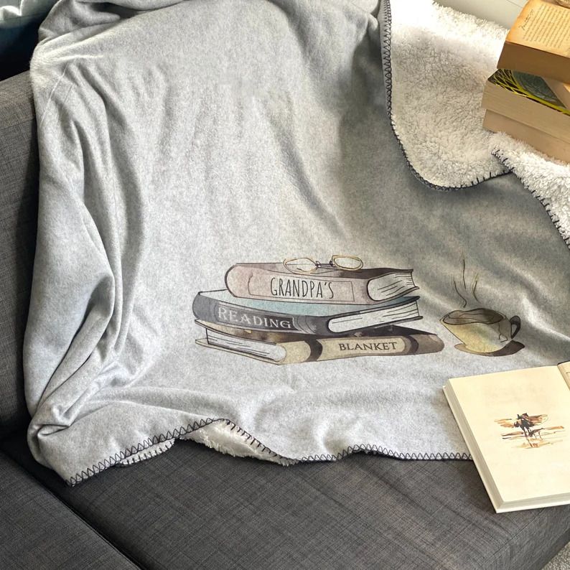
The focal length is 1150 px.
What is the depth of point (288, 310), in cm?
188.5
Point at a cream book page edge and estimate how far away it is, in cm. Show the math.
Position in the image: (472, 446)
Endpoints: (446, 385), (500, 511)
Span in the image = √((500 - 446)² + (511 - 385)²) = 137 px
Physical span ≈ 20.0 cm
Depth = focal length × physical span / span in the image = 1150 × 20.0 / 137 = 167.9 cm
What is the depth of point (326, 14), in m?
1.960
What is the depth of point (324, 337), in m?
1.855
